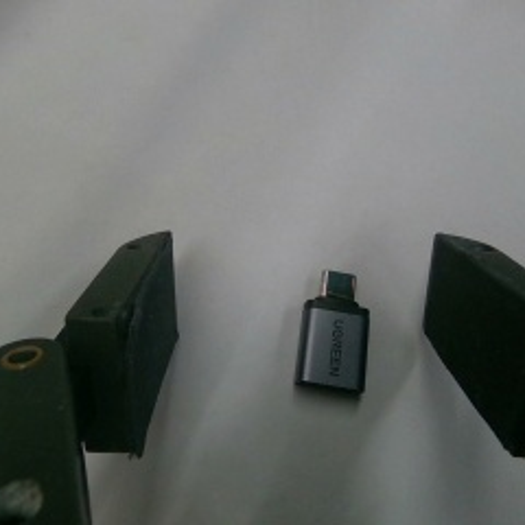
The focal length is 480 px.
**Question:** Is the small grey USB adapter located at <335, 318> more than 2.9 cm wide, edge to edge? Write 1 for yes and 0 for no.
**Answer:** 0

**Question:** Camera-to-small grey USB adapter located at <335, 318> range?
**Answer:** about 10 cm

